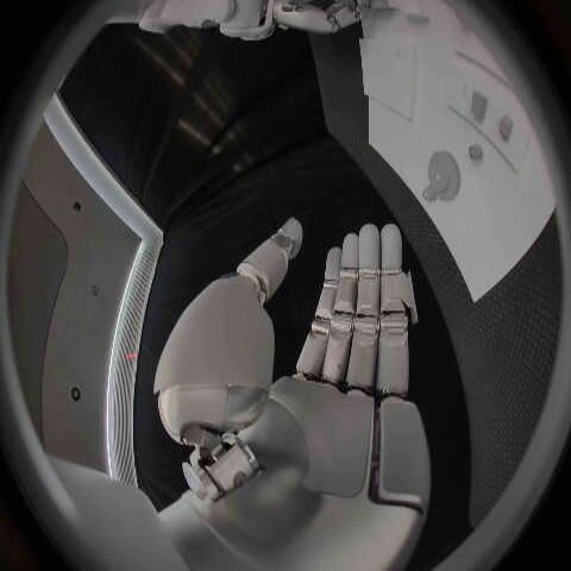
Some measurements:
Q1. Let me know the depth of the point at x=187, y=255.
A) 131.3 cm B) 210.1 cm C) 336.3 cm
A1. A

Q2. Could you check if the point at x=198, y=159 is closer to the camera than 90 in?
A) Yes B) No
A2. A

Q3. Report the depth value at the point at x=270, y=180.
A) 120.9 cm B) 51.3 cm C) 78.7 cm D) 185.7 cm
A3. A

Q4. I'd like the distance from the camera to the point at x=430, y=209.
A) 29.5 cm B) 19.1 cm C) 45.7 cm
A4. B

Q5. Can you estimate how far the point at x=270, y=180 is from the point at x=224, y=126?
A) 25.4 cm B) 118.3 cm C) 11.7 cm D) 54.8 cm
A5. D

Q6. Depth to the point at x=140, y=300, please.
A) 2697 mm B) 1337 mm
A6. B

